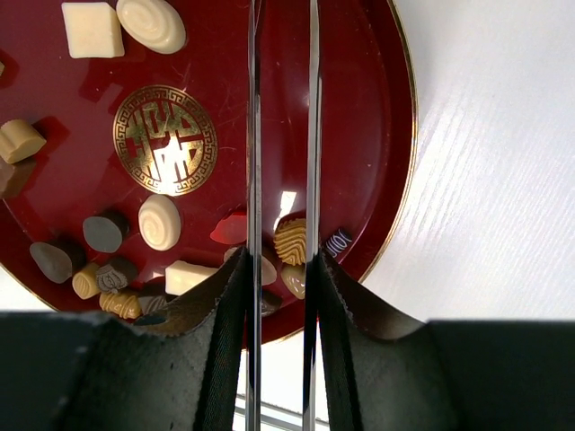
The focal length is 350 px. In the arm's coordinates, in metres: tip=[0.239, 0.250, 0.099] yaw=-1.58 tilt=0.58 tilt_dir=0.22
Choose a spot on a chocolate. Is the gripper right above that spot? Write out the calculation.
Chocolate: pixel (106, 229)
Where the gripper would land: (303, 205)
Offset right in the picture ~ -0.131 m
Offset up in the picture ~ -0.018 m
Picture right, in the arm's axes = (cos(yaw), sin(yaw)) = (cos(-1.58), sin(-1.58)) = (-0.009, -1.000)
Picture up, in the arm's axes = (-sin(yaw), cos(yaw)) = (1.000, -0.009)
Move = offset right * picture right + offset up * picture up = -0.131 * (-0.009, -1.000) + (-0.018) * (1.000, -0.009) = (-0.017, 0.131) m
Goal = tip + move = (0.239, 0.250) + (-0.017, 0.131) = (0.222, 0.381) m
Distance to move = sqrt((-0.017)**2 + 0.131**2) = 0.132 m
Lined up (within 0.02 m)? 0.132 >= 0.02, so no
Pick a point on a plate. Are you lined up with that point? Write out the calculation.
Plate: pixel (83, 102)
Where the gripper would land: (303, 205)
Offset right in the picture ~ -0.141 m
Offset up in the picture ~ 0.063 m
Picture right, in the arm's axes = (cos(yaw), sin(yaw)) = (cos(-1.58), sin(-1.58)) = (-0.009, -1.000)
Picture up, in the arm's axes = (-sin(yaw), cos(yaw)) = (1.000, -0.009)
Move = offset right * picture right + offset up * picture up = -0.141 * (-0.009, -1.000) + 0.063 * (1.000, -0.009) = (0.064, 0.140) m
Goal = tip + move = (0.239, 0.250) + (0.064, 0.140) = (0.303, 0.390) m
Distance to move = sqrt(0.064**2 + 0.140**2) = 0.154 m
Lined up (within 0.02 m)? 0.154 >= 0.02, so no
